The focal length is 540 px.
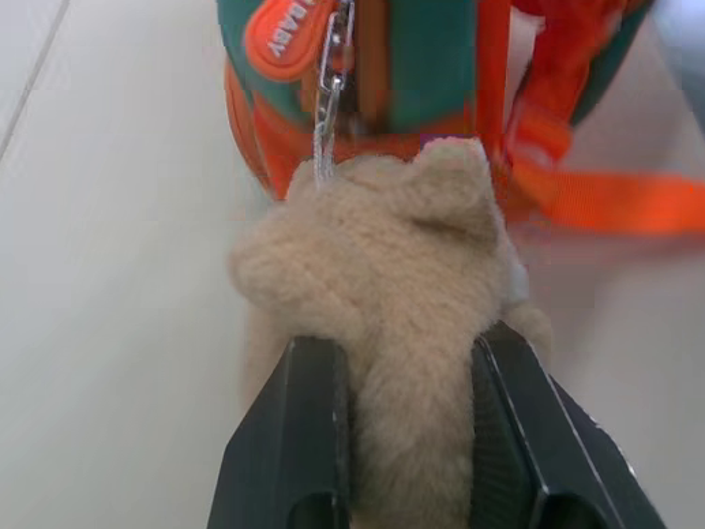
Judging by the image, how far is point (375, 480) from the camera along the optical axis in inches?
2.88

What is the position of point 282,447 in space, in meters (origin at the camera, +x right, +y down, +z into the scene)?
(-0.008, 0.021, 0.061)

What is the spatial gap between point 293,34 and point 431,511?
0.298ft

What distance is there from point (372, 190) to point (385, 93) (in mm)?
38

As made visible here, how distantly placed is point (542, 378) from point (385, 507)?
0.028 m

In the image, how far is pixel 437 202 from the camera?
8.7 centimetres

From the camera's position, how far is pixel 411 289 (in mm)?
84

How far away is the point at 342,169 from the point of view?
103 mm

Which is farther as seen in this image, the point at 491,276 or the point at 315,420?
the point at 491,276

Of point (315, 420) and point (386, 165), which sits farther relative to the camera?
point (386, 165)

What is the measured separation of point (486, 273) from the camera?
88mm

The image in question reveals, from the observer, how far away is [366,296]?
8.2cm

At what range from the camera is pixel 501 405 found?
67 millimetres

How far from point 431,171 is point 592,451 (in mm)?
47

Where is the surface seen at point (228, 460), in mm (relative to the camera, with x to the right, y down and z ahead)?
(-15, 24, 63)

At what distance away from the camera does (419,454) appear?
2.85 inches

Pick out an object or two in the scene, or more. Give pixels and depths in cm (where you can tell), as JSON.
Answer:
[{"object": "short metal chain", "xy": [329, 111]}, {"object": "tan plush hamster charm", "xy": [387, 288], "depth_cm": 8.4}]
